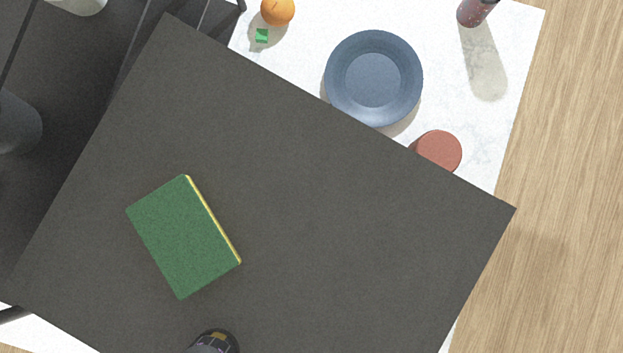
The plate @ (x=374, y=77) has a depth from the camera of 110.4cm.
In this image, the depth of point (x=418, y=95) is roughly 108.5cm.
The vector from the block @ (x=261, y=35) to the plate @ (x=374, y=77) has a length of 21.8cm.
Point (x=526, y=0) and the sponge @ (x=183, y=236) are 162.2cm apart.
